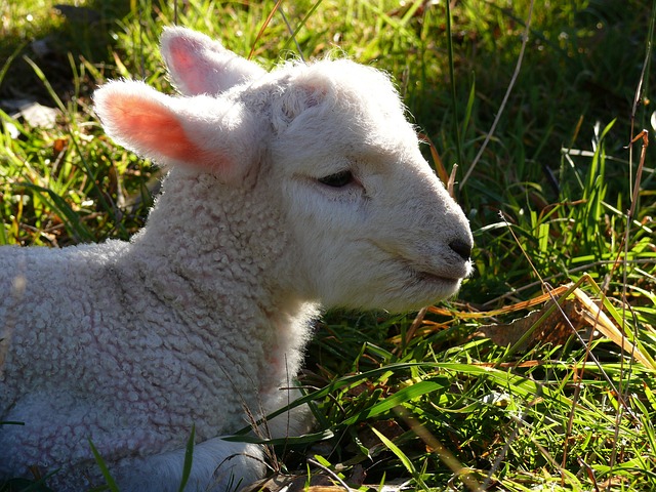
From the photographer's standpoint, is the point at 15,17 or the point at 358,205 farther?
the point at 15,17

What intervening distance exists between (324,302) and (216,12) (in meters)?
3.45

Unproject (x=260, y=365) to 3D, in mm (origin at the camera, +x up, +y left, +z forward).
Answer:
(-418, 235, 2975)

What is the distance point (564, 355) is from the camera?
3.48 meters

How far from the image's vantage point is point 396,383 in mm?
3293

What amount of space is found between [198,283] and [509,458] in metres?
1.21

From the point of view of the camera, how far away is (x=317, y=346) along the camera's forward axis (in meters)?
3.63

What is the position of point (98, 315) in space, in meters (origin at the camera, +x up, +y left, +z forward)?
(-0.23, 0.75, 2.77)

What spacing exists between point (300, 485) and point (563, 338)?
1403 millimetres

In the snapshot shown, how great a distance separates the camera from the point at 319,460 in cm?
273

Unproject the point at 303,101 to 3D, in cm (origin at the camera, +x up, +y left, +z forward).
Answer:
(47, 8, 276)

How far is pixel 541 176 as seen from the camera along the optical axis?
4.75 meters

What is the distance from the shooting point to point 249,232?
2795 millimetres

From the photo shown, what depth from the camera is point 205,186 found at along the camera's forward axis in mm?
2795

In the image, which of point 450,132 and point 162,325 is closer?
point 162,325

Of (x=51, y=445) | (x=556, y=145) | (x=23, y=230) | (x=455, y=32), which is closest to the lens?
(x=51, y=445)

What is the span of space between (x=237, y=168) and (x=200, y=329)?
1.84 ft

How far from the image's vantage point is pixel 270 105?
280 cm

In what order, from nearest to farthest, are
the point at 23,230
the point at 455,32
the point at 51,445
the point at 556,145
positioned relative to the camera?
the point at 51,445
the point at 23,230
the point at 556,145
the point at 455,32

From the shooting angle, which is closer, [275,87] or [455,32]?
[275,87]

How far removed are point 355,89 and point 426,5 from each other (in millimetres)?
3419

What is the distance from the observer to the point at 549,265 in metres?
3.86

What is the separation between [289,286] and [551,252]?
4.97ft
